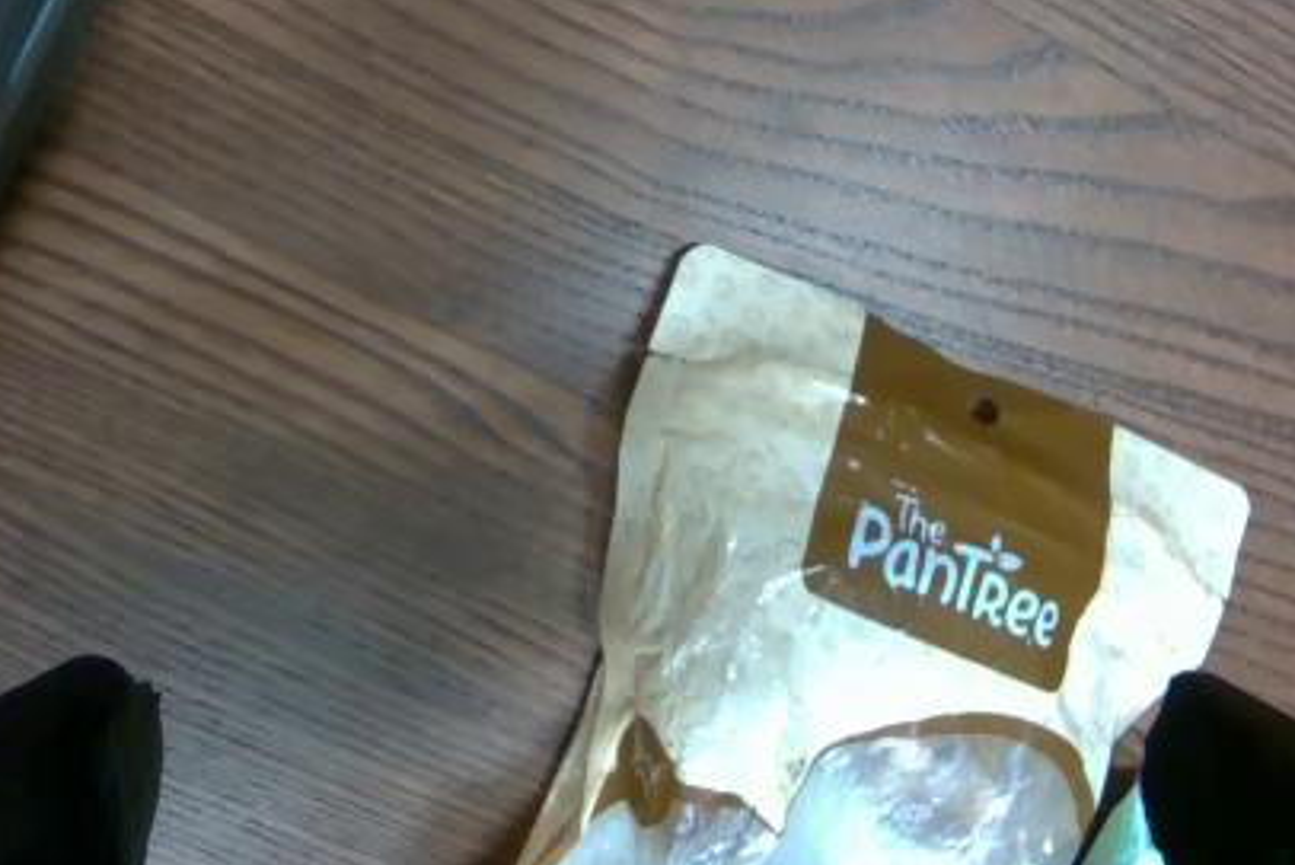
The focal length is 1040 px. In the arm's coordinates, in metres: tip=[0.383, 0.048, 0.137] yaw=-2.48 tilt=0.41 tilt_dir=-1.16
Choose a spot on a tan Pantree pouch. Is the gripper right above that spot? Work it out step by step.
Tan Pantree pouch: pixel (923, 560)
Where the gripper would land: (565, 464)
Error right in the picture: about 0.072 m
Error up in the picture: about -0.015 m
Picture right, in the arm's axes = (cos(yaw), sin(yaw)) = (cos(-2.48), sin(-2.48)) = (-0.789, -0.614)
Picture up, in the arm's axes = (-sin(yaw), cos(yaw)) = (0.614, -0.789)
Move = error right * picture right + error up * picture up = 0.072 * (-0.789, -0.614) + (-0.015) * (0.614, -0.789) = (-0.066, -0.032) m
Goal = tip + move = (0.383, 0.048) + (-0.066, -0.032) = (0.317, 0.016) m
Length of the move = sqrt((-0.066)^2 + (-0.032)^2) = 0.073 m
Lined up (within 0.02 m)? 0.073 >= 0.02, so no
